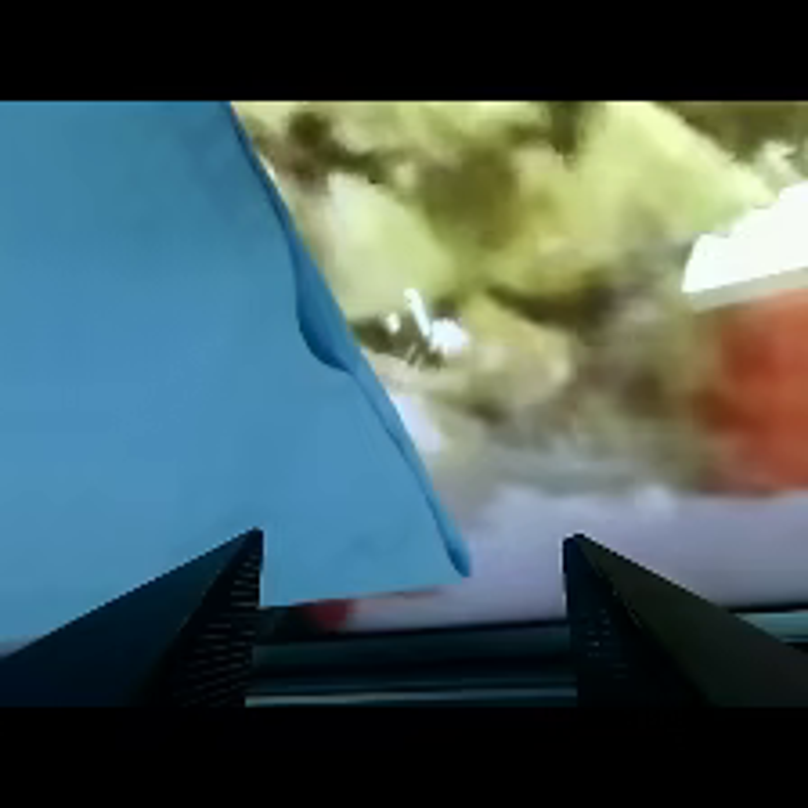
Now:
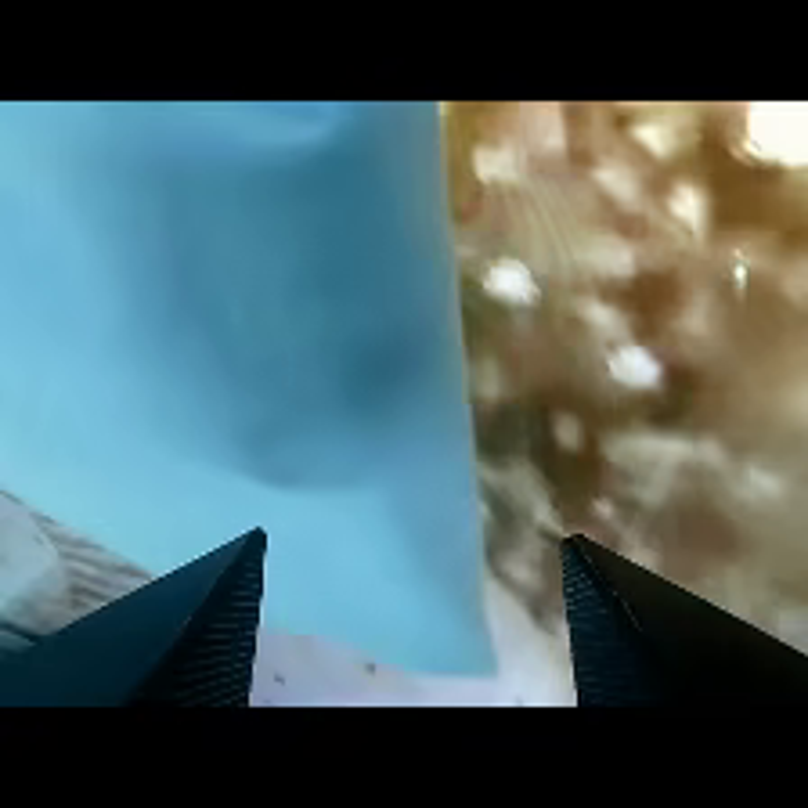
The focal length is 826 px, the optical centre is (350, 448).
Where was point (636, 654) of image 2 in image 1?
on the gripper
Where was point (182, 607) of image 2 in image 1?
on the gripper
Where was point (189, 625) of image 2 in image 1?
on the gripper
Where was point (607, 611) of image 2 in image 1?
on the gripper
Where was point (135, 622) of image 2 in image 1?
on the gripper
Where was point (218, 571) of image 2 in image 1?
on the gripper
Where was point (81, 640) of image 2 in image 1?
on the gripper
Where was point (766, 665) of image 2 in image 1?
on the gripper
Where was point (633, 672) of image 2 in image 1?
on the gripper
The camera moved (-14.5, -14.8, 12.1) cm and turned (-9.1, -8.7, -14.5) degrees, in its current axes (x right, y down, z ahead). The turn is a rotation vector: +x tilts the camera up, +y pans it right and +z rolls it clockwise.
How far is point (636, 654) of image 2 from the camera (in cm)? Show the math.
Same point in image 1: it moves with the camera, so can't triangulate
Depth by eye ≈ 12.7 cm
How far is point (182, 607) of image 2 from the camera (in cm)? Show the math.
Same point in image 1: it moves with the camera, so can't triangulate
Depth by eye ≈ 12.5 cm
